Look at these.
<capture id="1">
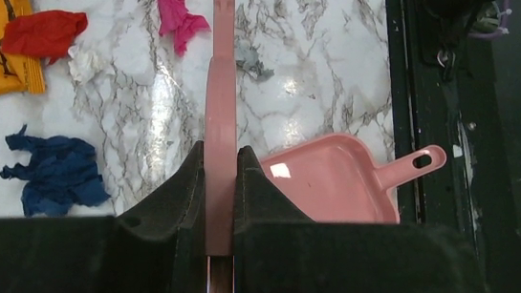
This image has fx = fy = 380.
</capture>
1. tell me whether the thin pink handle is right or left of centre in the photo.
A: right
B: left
A
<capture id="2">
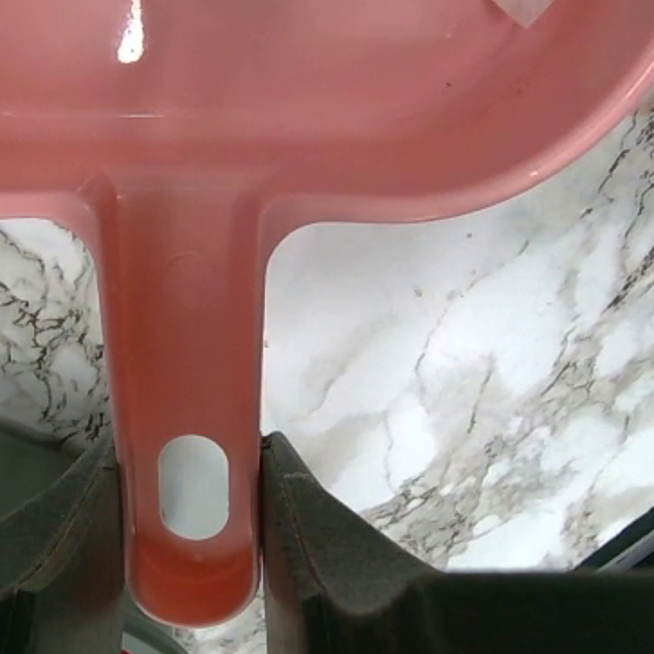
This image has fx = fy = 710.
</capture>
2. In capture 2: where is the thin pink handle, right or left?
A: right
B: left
B
